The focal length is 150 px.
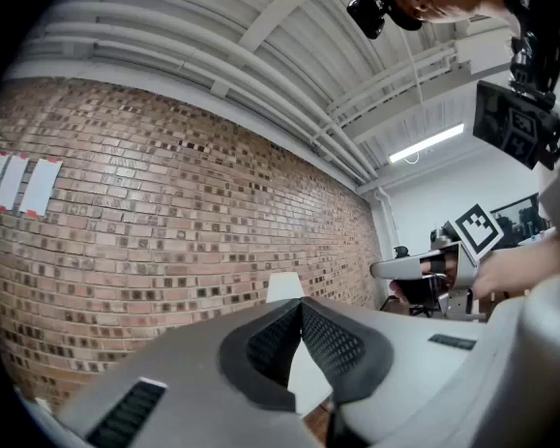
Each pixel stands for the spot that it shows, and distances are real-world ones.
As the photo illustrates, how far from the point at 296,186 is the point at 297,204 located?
0.205 metres

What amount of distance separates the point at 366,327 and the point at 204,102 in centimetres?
154.2

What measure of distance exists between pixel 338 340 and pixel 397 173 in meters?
2.916

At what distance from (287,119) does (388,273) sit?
151.0cm

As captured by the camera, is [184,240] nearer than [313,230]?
Yes

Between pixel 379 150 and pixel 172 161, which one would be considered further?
pixel 379 150

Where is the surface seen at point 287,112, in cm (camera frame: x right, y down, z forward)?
(5.8, -112.2, 125.9)

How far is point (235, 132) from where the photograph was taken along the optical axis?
3.563 feet

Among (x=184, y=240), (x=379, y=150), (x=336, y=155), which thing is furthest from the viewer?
(x=379, y=150)

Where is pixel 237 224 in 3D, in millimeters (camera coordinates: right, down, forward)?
(-271, 6, 913)

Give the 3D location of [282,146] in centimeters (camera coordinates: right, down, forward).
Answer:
(2.1, -81.5, 142.7)

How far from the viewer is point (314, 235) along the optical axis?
1371 mm

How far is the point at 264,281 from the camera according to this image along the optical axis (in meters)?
0.918

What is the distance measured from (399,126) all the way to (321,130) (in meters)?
1.443

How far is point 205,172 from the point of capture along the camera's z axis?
85.6cm

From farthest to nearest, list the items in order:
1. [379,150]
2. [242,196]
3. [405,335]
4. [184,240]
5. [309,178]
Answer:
[379,150] → [309,178] → [242,196] → [184,240] → [405,335]

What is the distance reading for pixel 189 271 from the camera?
0.668 m

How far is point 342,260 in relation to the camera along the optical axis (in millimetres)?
1572

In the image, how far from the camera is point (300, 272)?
3.691 feet

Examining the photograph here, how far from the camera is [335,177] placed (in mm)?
2037

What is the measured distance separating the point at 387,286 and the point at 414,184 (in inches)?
87.88

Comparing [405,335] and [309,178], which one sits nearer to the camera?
[405,335]

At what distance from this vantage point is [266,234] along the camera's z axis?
3.384 feet
